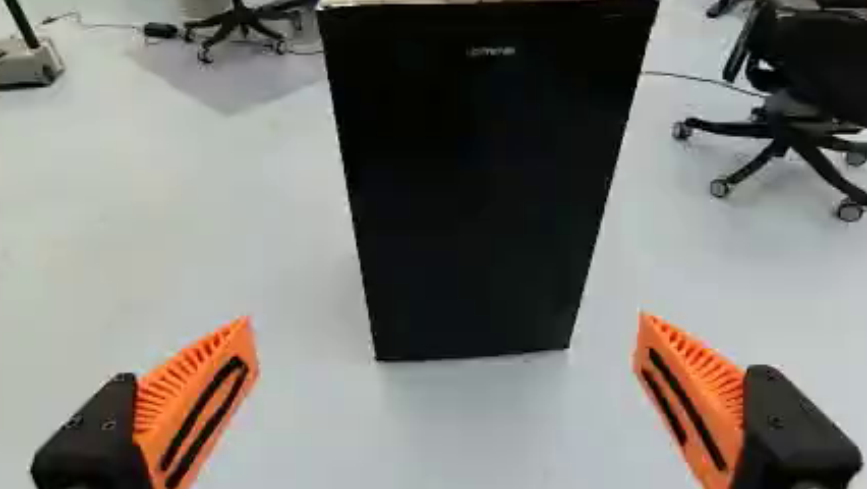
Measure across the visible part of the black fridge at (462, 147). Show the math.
Actual size ~ 44.7 cm
Opposite edges: (343, 155), (623, 137)
Apparent size = sqrt((623 - 343)**2 + (155 - 137)**2) = 281 px
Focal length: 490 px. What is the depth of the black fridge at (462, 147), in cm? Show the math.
Distance = focal length * actual size / apparent size = 490 * 44.7 / 281 = 77.9 cm
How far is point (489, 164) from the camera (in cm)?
79.3
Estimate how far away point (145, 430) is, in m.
0.122
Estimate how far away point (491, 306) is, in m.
1.025
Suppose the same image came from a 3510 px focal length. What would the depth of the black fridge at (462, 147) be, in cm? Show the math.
Distance = focal length * actual size / apparent size = 3510 * 44.7 / 281 = 558.4 cm
